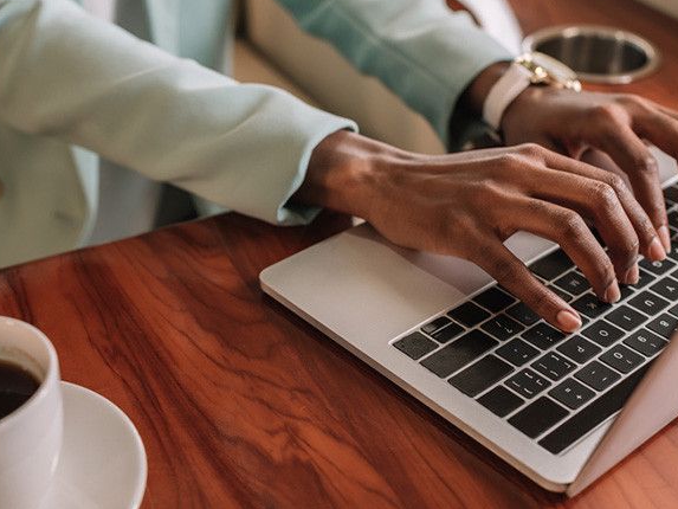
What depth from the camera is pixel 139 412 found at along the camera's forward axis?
59 centimetres

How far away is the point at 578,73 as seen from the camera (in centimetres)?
112

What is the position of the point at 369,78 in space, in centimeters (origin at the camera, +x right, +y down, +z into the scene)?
(3, -19, 104)

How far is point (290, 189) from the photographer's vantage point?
2.38 feet

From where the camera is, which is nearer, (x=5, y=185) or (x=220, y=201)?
(x=220, y=201)

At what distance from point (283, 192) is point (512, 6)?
610 mm

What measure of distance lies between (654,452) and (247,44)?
1.25 metres

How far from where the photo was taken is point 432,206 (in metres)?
0.71

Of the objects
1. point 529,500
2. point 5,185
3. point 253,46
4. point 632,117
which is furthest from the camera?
point 253,46

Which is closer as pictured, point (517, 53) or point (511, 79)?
point (511, 79)

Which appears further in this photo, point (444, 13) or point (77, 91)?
point (444, 13)

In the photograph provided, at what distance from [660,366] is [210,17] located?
804mm

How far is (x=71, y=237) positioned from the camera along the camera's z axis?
3.10 ft

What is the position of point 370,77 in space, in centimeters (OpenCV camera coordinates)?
(4, -19, 103)

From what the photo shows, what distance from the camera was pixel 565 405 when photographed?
0.58 metres

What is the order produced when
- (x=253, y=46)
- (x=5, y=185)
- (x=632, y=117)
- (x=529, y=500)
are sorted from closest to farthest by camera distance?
(x=529, y=500), (x=632, y=117), (x=5, y=185), (x=253, y=46)

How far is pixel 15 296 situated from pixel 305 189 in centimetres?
24

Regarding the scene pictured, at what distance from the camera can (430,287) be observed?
69 cm

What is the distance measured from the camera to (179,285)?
707 millimetres

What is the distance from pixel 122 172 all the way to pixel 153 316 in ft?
1.34

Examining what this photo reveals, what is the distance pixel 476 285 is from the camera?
693 mm

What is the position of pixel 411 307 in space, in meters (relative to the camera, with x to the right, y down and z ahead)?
(0.05, 0.04, 0.67)

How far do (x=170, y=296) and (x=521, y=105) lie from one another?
1.29 ft
